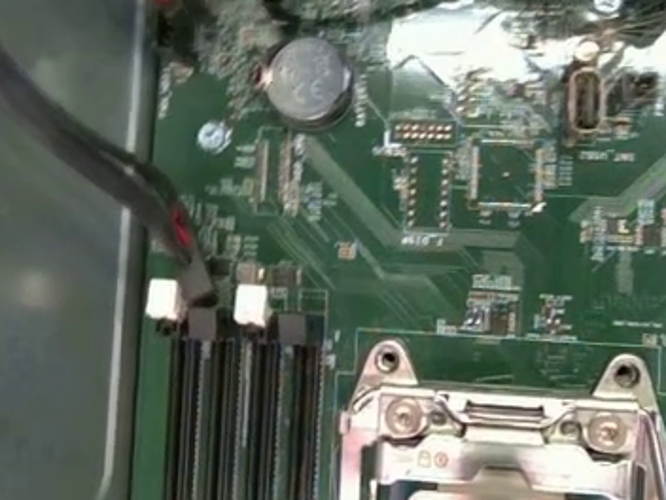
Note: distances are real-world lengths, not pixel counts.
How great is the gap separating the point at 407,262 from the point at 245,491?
0.07 meters

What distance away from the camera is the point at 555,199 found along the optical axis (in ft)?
0.57

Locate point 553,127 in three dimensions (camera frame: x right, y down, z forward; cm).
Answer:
(5.2, -2.9, 17.5)

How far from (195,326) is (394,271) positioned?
0.156 feet

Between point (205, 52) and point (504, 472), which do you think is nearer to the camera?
point (504, 472)

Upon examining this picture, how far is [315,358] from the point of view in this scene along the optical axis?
0.18 meters

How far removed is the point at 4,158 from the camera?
14.0 cm

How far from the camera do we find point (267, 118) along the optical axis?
0.19 m

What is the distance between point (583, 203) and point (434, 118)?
0.04 m

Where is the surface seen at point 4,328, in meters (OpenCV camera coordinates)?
(-0.060, 0.014, 0.144)

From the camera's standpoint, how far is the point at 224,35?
7.51 inches

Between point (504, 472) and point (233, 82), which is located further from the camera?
point (233, 82)

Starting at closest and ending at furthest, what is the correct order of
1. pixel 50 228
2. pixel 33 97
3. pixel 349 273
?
pixel 33 97 → pixel 50 228 → pixel 349 273

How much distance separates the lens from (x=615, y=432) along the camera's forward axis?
164 millimetres

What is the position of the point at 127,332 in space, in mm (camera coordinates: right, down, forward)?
(-50, 20, 188)

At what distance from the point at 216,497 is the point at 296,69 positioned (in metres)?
0.10

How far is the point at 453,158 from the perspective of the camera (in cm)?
17.9

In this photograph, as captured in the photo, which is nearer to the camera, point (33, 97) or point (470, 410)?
point (33, 97)

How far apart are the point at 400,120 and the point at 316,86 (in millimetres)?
21

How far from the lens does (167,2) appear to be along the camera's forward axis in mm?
169

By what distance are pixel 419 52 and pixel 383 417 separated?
0.09 metres

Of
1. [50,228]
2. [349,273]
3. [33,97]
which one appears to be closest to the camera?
[33,97]

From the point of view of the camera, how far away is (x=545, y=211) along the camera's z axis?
174mm
